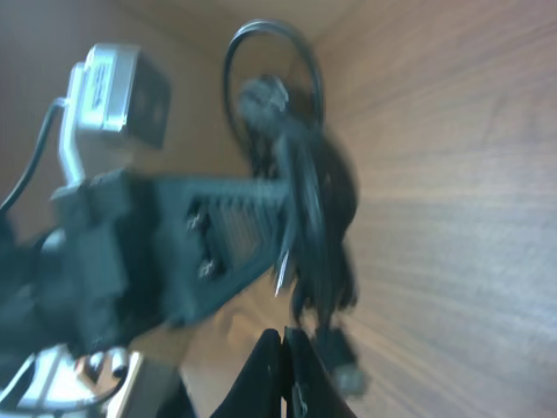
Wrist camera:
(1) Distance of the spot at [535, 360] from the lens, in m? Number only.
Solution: 0.228
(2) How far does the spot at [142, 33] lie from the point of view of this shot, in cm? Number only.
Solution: 80.6
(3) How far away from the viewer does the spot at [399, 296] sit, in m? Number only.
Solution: 0.345
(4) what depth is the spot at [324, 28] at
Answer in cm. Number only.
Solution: 79.2
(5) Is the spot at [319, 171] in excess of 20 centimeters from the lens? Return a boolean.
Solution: false
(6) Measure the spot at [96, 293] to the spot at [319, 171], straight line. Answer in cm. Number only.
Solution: 9.6
